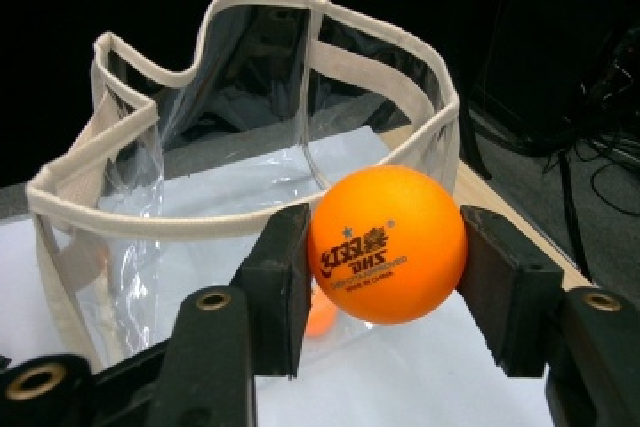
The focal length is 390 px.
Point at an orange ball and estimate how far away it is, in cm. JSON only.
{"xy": [386, 237], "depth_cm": 7.2}
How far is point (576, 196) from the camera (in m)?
1.423
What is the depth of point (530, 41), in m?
1.359
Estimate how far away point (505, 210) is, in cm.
48.3
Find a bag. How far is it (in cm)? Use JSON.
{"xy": [313, 96], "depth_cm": 37.0}
